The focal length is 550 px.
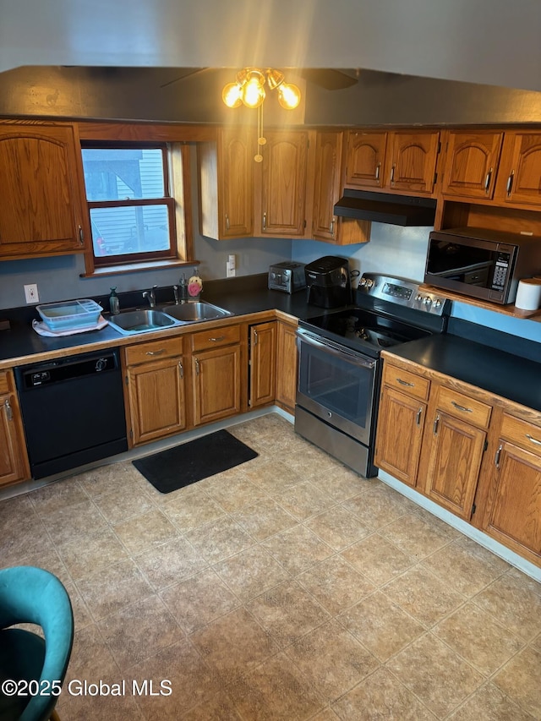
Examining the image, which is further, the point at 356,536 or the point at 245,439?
the point at 245,439

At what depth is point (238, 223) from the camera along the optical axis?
3830mm

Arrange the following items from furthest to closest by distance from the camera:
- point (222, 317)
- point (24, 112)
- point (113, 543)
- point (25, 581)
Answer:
point (222, 317) → point (113, 543) → point (24, 112) → point (25, 581)

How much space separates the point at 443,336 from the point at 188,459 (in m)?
1.81

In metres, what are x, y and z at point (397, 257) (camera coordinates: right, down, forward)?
(0.85, -0.69, 3.66)

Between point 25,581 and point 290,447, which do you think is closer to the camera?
point 25,581

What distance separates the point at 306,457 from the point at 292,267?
145 cm

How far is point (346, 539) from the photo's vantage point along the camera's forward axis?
2.96m

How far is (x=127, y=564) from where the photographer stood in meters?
2.75

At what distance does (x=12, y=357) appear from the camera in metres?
2.92

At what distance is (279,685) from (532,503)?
139 centimetres

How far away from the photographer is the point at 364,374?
3.26 m

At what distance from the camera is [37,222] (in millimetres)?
3012

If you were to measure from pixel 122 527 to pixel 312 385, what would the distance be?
1.48 m

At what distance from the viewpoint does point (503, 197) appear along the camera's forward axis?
2621 millimetres

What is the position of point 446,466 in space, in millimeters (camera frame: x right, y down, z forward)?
(942, 565, 2938)

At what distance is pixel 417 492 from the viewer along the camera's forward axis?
3203 millimetres

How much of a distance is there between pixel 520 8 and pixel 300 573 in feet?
8.97

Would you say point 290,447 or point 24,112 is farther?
point 290,447

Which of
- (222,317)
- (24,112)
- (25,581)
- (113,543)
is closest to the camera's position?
(25,581)

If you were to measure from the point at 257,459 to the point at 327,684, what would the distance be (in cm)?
164

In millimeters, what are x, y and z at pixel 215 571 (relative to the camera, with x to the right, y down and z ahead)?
(-274, 1045, 2719)

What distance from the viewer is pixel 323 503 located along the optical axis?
10.6 ft
